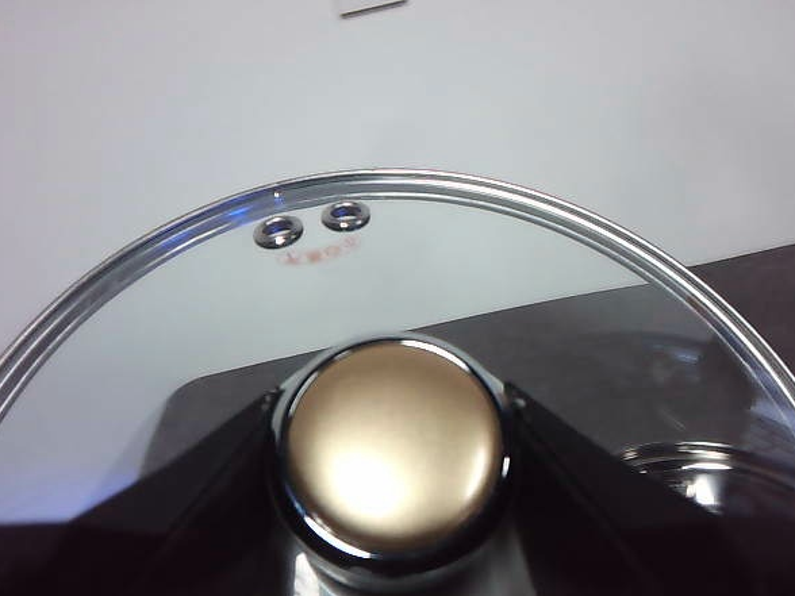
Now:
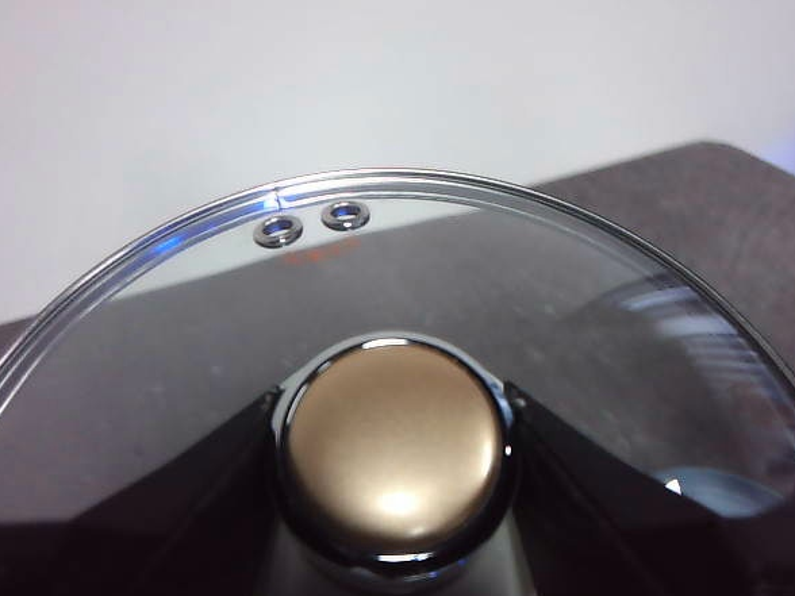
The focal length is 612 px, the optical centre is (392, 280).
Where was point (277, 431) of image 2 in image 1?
on the gripper
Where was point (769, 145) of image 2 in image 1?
out of view
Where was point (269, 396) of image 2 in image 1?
on the gripper
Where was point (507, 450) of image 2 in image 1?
on the gripper
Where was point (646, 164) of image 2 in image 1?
out of view
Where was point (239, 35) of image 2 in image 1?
[505, 100]
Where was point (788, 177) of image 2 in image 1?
out of view
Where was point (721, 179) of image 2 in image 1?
out of view
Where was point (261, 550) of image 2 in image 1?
on the gripper
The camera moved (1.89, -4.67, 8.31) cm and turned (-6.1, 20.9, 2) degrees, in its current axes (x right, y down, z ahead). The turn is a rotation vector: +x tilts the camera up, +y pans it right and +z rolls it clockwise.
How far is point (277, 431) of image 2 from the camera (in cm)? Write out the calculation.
Match in image 1: it moves with the camera, so can't triangulate
Estimated depth ~ 9.8 cm
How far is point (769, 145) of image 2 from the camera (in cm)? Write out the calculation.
Match in image 1: out of view, so can't triangulate
Estimated depth ~ 122.4 cm
